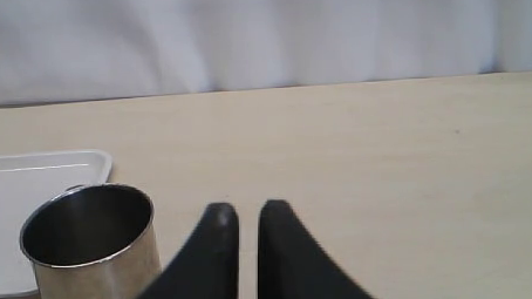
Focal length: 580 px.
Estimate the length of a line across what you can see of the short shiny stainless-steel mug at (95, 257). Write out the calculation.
Physical size ≈ 7.3 cm
Edge pixels: (36, 279), (154, 236)
Apparent size = √((154 − 36)² + (279 − 236)²) = 126 px
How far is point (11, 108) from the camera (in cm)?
73.3
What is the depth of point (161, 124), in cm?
65.4
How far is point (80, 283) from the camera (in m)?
0.33
